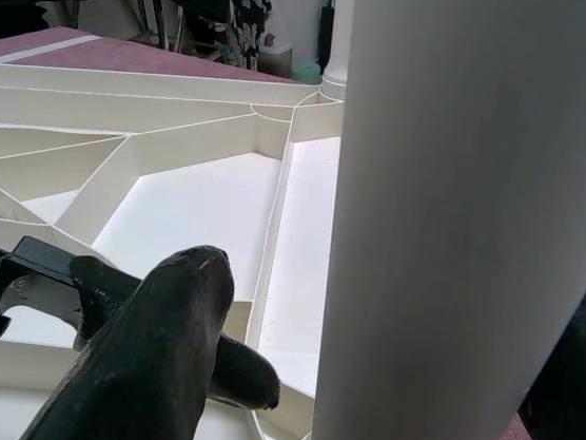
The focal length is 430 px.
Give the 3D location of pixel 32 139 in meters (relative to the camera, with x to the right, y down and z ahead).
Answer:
(-0.198, -0.061, 0.326)

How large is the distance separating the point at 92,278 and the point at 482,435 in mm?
95

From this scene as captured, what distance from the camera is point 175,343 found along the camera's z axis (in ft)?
0.218

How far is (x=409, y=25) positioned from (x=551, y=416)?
0.198 ft

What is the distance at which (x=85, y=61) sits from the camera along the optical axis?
0.576 metres

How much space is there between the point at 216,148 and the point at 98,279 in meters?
0.271

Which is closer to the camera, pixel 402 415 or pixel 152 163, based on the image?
pixel 402 415

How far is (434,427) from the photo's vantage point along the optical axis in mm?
63

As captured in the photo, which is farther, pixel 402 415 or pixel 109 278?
pixel 109 278

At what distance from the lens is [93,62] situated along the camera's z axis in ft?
1.881

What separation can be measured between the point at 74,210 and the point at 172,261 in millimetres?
214

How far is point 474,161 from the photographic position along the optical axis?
47mm

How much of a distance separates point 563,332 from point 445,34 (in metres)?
0.048

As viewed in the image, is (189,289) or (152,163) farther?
(152,163)

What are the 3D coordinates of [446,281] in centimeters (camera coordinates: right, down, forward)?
(1.9, 0.8, 5.3)

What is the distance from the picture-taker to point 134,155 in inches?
13.31

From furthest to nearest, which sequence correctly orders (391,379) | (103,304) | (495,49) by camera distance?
1. (103,304)
2. (391,379)
3. (495,49)

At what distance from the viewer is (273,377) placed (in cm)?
11.6

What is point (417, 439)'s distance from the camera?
2.56 inches

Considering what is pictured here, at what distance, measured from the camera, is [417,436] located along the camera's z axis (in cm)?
6.5

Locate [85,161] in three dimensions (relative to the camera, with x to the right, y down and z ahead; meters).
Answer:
(-0.153, -0.043, 0.316)

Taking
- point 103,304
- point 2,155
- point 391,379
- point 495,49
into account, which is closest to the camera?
point 495,49

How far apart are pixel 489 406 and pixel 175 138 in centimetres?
32.4
